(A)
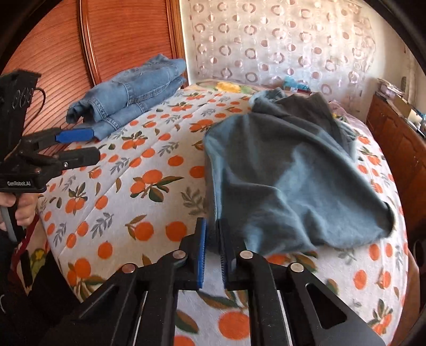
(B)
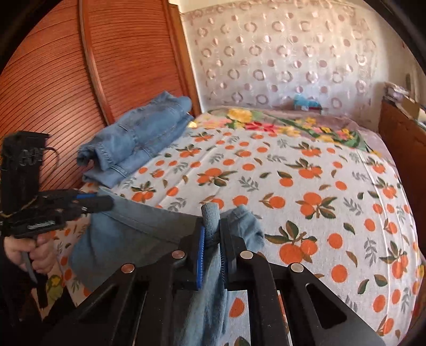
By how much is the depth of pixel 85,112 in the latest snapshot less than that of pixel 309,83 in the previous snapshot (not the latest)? 856 mm.
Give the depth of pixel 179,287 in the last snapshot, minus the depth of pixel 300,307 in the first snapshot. 22 mm.
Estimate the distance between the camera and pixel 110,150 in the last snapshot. 293 mm.
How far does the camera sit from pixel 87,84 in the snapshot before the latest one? 501 mm.
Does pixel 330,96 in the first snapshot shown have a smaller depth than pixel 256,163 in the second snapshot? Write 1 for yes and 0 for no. 0
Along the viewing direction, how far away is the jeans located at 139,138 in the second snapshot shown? 334 mm.
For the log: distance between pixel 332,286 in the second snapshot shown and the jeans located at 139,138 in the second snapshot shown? 413 mm.
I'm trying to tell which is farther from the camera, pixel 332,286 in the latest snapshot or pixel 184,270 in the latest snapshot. Pixel 332,286 in the latest snapshot.
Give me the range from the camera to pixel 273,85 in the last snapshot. 1631 mm.
